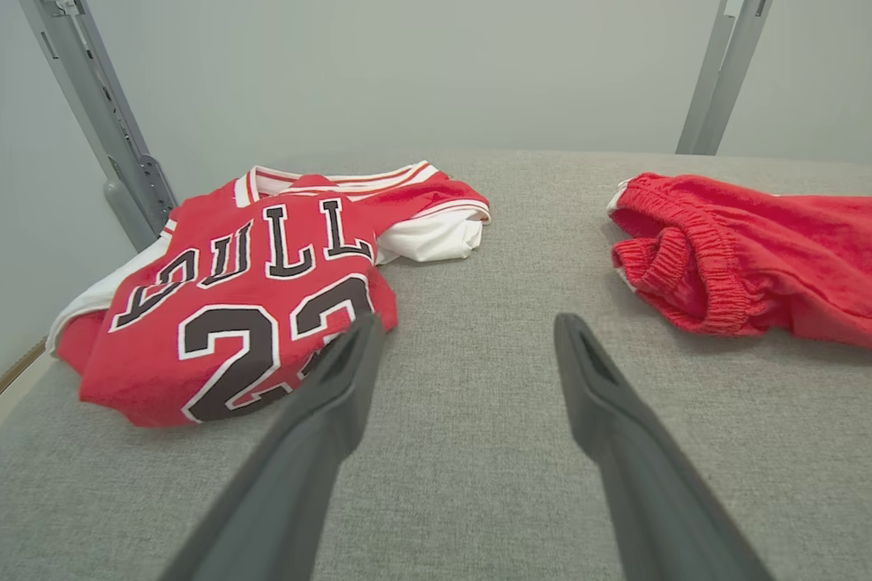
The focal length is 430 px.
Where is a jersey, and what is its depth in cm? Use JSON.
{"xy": [243, 290], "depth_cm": 20.6}
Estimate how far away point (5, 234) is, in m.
0.507
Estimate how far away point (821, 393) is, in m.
0.212
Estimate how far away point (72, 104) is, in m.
0.616
